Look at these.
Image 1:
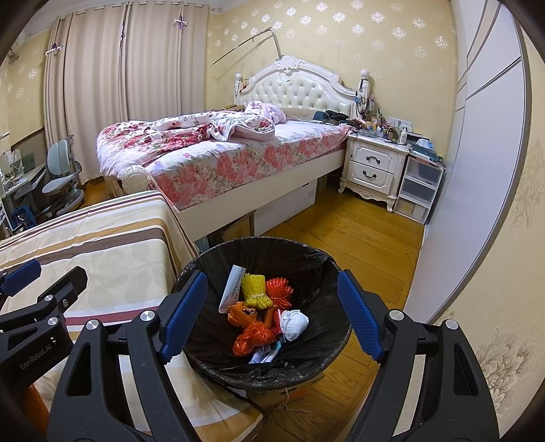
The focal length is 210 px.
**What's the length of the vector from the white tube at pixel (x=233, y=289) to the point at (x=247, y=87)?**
287.6 centimeters

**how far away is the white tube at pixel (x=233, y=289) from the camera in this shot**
35.0 centimeters

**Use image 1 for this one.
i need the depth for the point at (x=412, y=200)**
144.2 centimeters

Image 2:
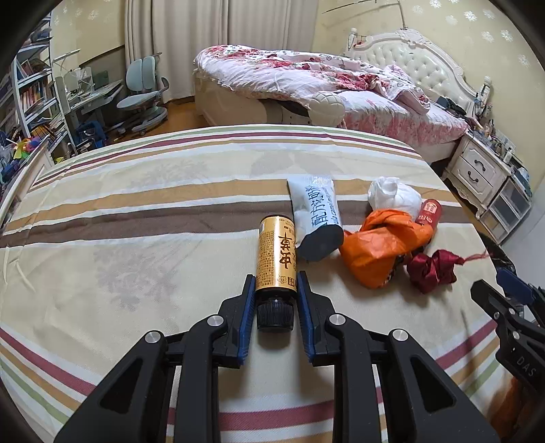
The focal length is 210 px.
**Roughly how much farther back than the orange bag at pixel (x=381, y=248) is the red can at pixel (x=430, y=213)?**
3.5 centimeters

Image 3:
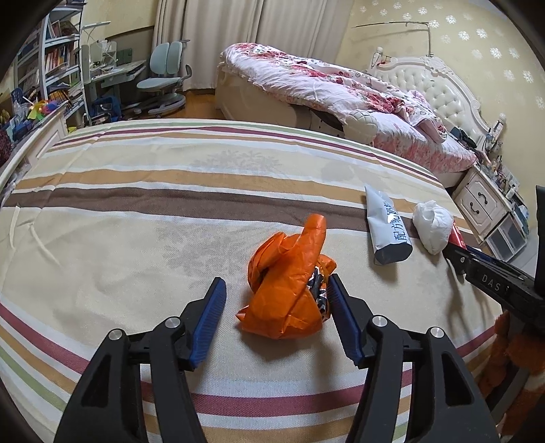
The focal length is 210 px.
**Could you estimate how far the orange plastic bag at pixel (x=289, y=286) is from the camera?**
9.3 centimeters

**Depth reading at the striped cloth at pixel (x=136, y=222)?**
13.8 centimeters

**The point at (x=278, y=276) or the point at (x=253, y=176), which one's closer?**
the point at (x=278, y=276)

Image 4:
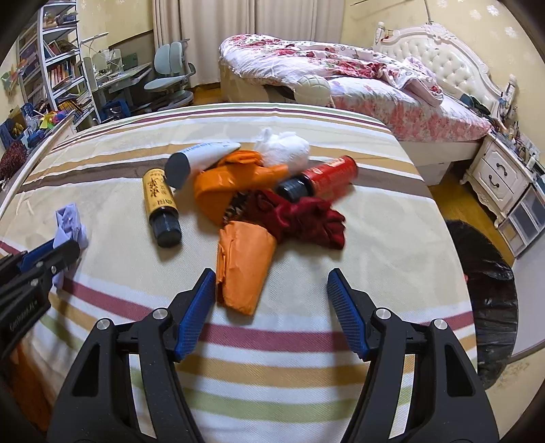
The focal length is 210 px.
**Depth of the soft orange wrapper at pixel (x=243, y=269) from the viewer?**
10.7 centimeters

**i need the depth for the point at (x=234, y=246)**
11.2 centimeters

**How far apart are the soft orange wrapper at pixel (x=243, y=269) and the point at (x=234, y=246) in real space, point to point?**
1.4 centimeters

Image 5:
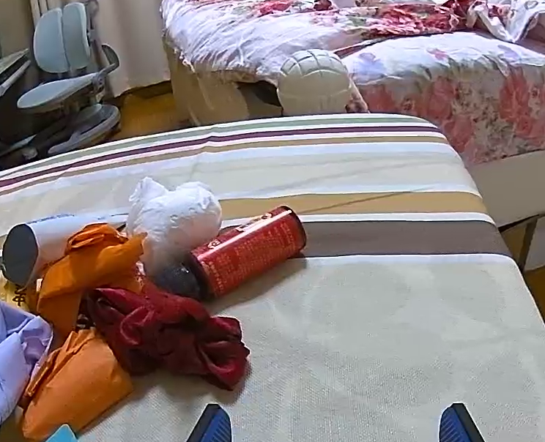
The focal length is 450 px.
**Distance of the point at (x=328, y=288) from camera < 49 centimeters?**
yes

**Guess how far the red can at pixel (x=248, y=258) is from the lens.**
19.9 centimeters

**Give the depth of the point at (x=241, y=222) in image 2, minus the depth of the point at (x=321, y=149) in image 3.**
-9.9 centimeters

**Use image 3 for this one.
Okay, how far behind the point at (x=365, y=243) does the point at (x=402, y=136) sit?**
41.4 centimeters

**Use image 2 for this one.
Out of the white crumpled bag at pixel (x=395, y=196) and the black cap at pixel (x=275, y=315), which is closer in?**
the black cap

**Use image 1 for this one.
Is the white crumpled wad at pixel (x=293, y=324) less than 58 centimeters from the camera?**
yes

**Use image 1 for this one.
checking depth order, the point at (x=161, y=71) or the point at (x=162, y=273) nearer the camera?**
the point at (x=162, y=273)

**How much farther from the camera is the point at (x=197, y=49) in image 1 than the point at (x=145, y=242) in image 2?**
210.8 centimeters

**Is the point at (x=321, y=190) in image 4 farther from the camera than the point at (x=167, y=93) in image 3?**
no

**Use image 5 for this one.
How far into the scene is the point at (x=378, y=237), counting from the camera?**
22.5 centimeters

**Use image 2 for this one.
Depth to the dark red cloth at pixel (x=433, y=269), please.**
11.3 centimeters

